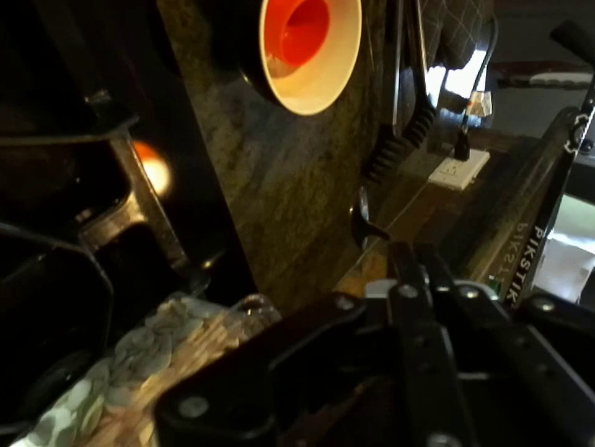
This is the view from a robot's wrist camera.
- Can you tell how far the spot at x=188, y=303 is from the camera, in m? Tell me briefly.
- From the lens, the spot at x=188, y=303 is about 0.286 m away.
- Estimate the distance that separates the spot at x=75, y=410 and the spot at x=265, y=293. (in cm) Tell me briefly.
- As the crow flies, the spot at x=75, y=410 to the spot at x=265, y=293 is 25.1 cm.
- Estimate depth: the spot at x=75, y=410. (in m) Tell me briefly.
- The distance from the camera to the spot at x=75, y=410 is 0.241 m.
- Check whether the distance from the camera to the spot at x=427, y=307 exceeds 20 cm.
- No
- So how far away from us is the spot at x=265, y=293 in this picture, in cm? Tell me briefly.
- The z-distance from the camera to the spot at x=265, y=293 is 47.7 cm.
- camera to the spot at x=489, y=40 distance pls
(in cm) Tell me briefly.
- The depth of the spot at x=489, y=40 is 69.1 cm.
